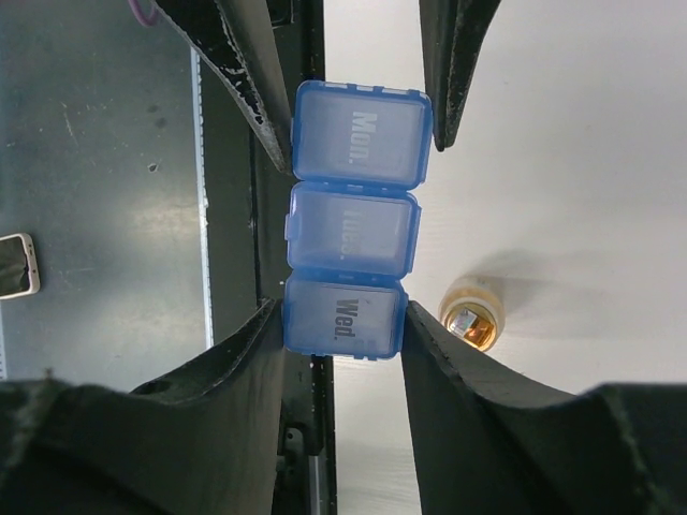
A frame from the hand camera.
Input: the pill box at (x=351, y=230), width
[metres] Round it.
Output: Somewhere near 0.03 metres.
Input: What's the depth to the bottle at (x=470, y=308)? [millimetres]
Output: Depth: 294 millimetres.
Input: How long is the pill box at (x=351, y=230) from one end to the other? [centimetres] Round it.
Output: close to 4 centimetres
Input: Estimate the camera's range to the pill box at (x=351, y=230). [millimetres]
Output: It's 135 millimetres away.
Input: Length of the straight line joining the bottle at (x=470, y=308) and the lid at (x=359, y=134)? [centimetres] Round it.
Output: About 20 centimetres.
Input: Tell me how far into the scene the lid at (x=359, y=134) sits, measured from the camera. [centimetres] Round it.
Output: Close to 13 centimetres.
